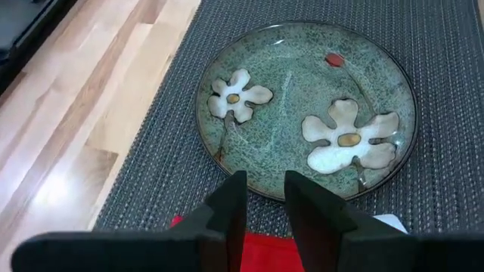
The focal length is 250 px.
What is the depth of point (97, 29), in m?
0.336
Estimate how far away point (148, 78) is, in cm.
28.7
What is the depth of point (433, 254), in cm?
3.5
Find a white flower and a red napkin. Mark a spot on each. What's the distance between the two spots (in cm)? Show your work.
White flower: at (259, 97), depth ≈ 16.4 cm
Red napkin: at (269, 253), depth ≈ 18.9 cm
Difference across the image ≈ 11.7 cm
Depth difference = 18.9 - 16.4 = 2.5 cm
Straight-line distance = sqrt(difference across the image^2 + depth difference^2) = sqrt(11.7^2 + 2.5^2) = 12.0 cm
